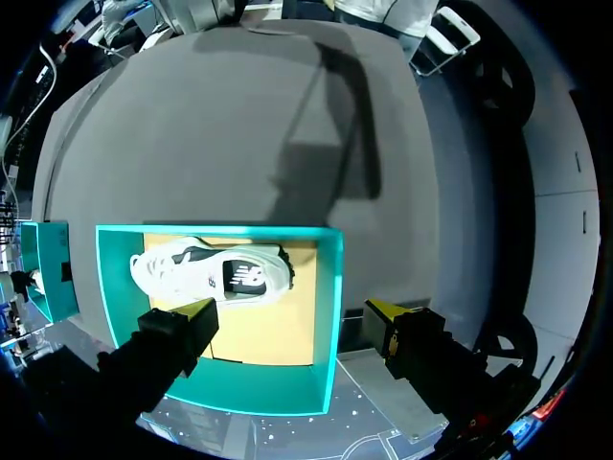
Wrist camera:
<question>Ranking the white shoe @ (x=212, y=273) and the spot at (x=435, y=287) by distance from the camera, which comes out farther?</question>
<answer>The spot at (x=435, y=287)</answer>
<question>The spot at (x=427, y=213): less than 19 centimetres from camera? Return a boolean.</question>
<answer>False</answer>
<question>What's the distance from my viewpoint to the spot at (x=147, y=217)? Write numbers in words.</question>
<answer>Thirty-four centimetres</answer>
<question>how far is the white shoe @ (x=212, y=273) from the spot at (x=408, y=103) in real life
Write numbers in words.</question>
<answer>Fifty-five centimetres</answer>
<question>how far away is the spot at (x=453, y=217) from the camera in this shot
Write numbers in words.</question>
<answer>One hundred ten centimetres</answer>
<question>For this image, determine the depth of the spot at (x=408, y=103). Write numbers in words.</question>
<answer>Thirty-eight centimetres</answer>
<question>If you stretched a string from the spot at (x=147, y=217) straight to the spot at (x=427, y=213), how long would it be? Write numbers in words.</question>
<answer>Sixty centimetres</answer>
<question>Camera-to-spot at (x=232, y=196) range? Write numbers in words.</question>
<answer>Thirty-five centimetres</answer>
